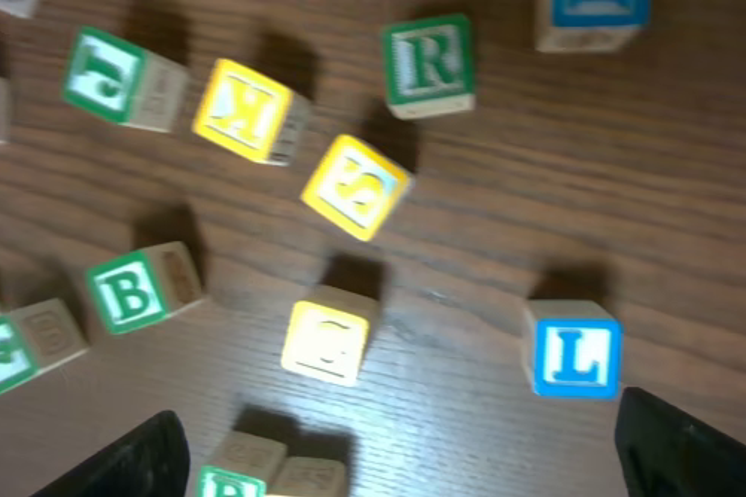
Counting sideways only, which of the blue-framed cube at pixel column 575, row 334 or the yellow cube at pixel column 356, row 188 sits farther from the left side of the frame?
(A) the yellow cube
(B) the blue-framed cube
=> B
To approach the blue-framed cube at pixel column 575, row 334 from the side away from the yellow cube at pixel column 356, row 188, do I come in from the right or left, in the camera view?
(A) right
(B) left
=> A
